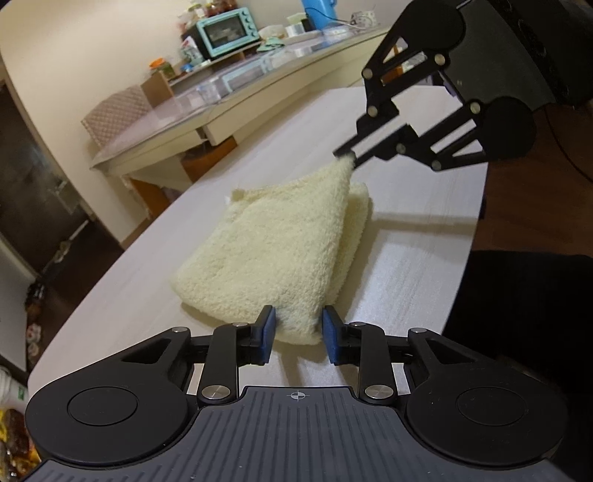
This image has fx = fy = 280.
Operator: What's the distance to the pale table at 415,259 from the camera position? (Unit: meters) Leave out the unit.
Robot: 0.185
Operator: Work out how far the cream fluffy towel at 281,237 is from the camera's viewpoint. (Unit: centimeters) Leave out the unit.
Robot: 22.0
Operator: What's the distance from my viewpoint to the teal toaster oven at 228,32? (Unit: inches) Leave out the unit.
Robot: 56.8
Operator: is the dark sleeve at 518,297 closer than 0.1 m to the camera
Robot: No.
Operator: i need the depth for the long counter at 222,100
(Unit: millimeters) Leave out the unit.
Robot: 396
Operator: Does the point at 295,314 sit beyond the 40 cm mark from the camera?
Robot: No.
